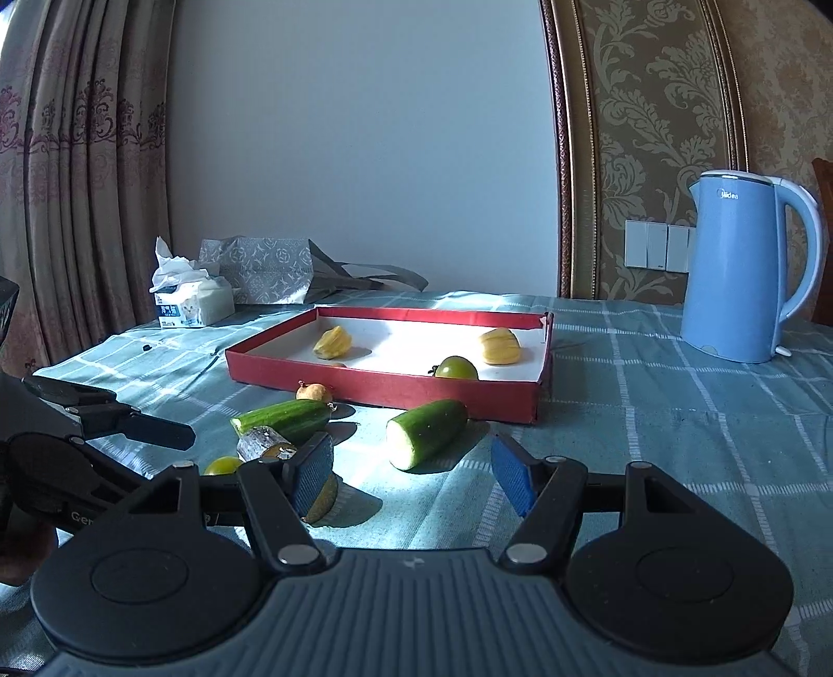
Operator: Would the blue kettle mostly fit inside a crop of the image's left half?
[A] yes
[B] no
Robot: B
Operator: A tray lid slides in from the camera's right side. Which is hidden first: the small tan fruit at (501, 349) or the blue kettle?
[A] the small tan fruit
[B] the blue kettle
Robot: B
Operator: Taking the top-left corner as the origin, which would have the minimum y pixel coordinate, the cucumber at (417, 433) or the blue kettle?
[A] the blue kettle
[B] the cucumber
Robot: A
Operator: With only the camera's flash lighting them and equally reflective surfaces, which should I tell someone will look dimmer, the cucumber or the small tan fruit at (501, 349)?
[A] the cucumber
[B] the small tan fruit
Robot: B
